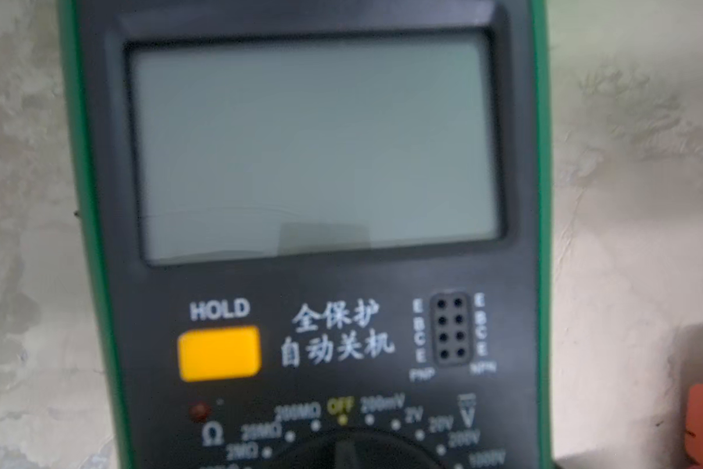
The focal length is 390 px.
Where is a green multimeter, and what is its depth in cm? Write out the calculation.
Location: (310, 91)
Opposite edges: (95, 297), (548, 280)
Apparent size = √((548 - 95)² + (297 - 280)²) = 453 px
True size ≈ 7.8 cm
Depth = focal length × true size / apparent size = 390 × 7.8 / 453 = 6.7 cm
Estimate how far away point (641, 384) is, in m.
0.241
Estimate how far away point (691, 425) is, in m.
0.232
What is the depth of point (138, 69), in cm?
6.6
